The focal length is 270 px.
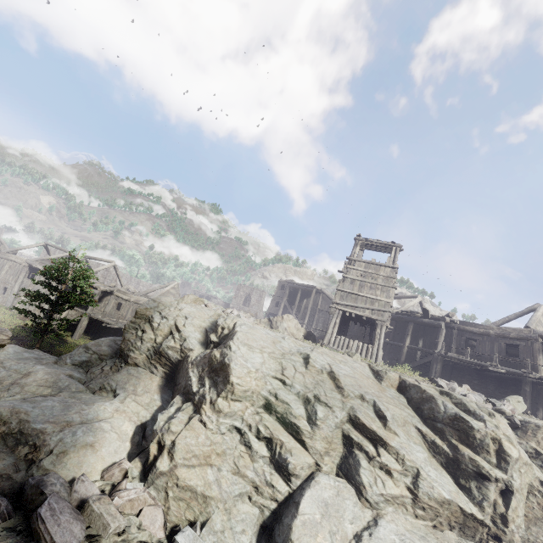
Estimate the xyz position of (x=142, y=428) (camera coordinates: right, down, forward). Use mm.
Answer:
(-5027, 6121, 10617)

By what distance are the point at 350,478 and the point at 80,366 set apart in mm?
14313

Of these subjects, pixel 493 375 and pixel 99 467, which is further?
pixel 493 375

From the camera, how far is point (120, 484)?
754 centimetres

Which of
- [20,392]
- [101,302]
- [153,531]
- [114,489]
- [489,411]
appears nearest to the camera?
[153,531]

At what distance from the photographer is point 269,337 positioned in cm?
1190

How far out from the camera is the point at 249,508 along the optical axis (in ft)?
25.2

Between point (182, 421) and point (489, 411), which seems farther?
point (489, 411)

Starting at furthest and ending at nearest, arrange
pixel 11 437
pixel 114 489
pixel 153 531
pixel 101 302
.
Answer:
1. pixel 101 302
2. pixel 11 437
3. pixel 114 489
4. pixel 153 531

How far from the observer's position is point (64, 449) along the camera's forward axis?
8.23 metres

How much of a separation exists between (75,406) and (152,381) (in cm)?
329

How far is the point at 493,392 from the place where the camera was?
722 inches

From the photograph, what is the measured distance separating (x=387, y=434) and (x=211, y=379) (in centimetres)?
625

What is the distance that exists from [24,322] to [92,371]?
20810 millimetres

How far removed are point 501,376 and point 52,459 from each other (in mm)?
23085

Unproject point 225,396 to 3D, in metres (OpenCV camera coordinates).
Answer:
(-1.56, 4.23, 9.19)

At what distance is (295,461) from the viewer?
8180mm

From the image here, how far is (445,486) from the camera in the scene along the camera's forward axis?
8344mm

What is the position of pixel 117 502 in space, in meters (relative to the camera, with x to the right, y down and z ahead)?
(-3.90, 5.85, 6.88)

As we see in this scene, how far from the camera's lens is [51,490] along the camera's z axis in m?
6.52

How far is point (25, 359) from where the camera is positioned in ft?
44.2

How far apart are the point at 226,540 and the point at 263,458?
2.07 metres

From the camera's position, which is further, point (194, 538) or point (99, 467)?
point (99, 467)
